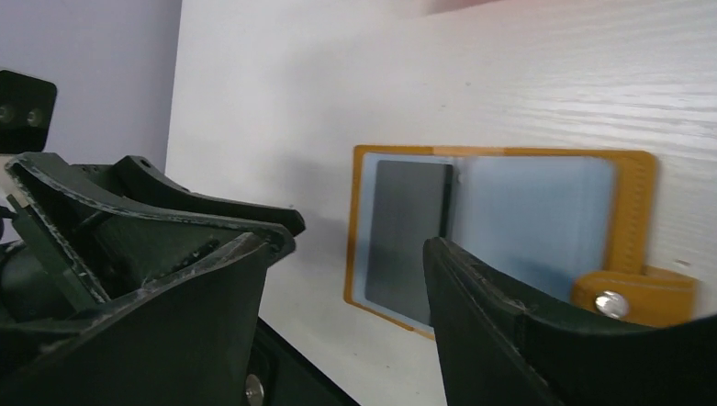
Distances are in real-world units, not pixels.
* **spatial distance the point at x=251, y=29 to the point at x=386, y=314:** 29.6 cm
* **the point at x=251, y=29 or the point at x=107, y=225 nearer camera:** The point at x=107, y=225
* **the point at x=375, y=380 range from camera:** 24.9 cm
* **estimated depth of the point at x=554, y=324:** 6.4 cm
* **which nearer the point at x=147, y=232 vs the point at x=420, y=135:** The point at x=147, y=232
